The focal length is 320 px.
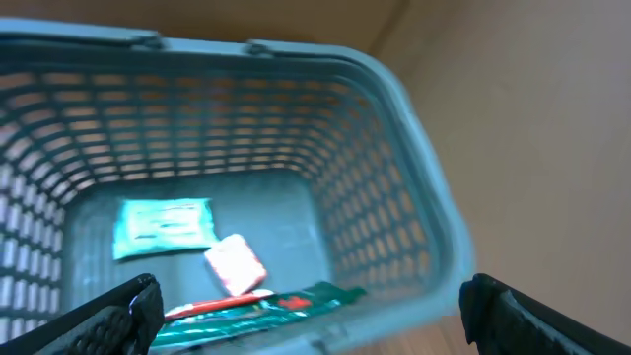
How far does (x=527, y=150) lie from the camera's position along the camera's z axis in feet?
1.637

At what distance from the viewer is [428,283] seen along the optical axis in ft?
1.003

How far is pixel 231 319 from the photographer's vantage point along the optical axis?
0.332 m

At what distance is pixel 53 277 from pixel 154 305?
38.1 centimetres

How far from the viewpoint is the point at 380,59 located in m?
0.656

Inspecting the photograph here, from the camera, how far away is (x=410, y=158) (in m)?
0.352

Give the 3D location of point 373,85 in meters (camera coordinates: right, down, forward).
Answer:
(0.068, -0.112, 0.386)

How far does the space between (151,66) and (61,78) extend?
0.257 ft

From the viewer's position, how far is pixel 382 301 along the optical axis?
318 millimetres

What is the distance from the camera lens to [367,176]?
1.374 ft

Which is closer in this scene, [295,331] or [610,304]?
[295,331]

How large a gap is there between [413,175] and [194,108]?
0.858 ft

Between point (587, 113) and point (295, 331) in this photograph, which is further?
point (587, 113)

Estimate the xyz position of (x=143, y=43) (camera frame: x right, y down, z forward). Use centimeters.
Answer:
(-15.8, -12.2, 28.9)

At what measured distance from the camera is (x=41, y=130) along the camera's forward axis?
326mm

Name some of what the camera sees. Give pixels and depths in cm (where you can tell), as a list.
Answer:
- small red-and-white packet (235,264): 44.4 cm
- grey mesh basket (414,168)
- green packet (163,227): 43.0 cm
- long green-and-red packet (286,299)

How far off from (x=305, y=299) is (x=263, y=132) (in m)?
0.230

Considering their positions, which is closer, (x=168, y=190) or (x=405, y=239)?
(x=405, y=239)
